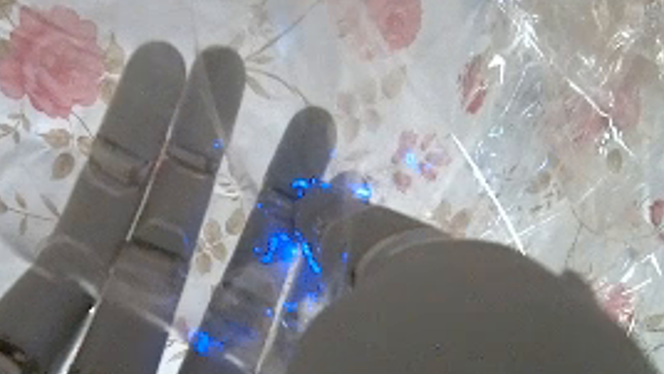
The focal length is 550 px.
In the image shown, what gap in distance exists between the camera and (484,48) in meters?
0.53

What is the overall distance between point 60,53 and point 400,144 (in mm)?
300

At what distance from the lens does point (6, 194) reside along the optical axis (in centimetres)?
44.1

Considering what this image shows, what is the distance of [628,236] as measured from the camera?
2.058 feet

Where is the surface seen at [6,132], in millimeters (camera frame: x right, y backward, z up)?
(-271, -432, 43)

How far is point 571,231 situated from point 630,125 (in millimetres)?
102

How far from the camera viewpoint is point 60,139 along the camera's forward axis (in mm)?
448

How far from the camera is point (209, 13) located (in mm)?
460

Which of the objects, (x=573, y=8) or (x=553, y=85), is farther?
(x=553, y=85)

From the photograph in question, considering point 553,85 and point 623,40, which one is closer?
point 623,40

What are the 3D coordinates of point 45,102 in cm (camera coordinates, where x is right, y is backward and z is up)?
(-23.6, -43.7, 6.4)

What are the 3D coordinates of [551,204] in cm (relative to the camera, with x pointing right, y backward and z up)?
(20.8, -59.0, -2.1)

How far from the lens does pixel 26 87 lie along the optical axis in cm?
42.8

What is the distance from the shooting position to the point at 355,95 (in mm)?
511

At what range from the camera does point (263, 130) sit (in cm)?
49.6

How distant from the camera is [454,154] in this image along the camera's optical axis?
1.796 ft

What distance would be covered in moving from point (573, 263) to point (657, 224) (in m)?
0.09

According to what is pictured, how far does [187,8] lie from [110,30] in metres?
0.06

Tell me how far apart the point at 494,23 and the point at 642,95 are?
0.17m

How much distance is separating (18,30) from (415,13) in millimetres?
321
